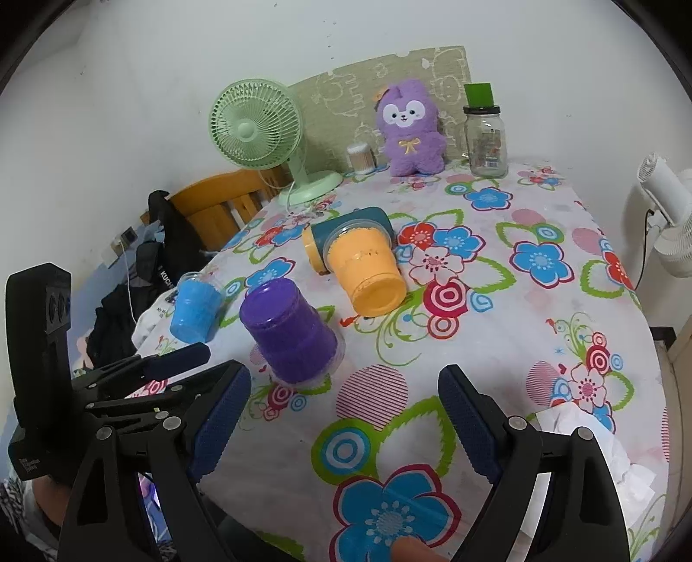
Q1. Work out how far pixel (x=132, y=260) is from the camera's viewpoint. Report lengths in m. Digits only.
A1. 1.014

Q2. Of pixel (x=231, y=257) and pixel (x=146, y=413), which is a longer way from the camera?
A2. pixel (x=231, y=257)

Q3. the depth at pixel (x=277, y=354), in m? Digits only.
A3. 0.205

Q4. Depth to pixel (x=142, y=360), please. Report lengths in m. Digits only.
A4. 0.160

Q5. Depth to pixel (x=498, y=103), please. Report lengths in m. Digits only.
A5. 0.404

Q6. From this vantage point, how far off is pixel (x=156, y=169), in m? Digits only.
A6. 0.874

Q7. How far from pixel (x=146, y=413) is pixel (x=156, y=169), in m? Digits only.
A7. 1.247

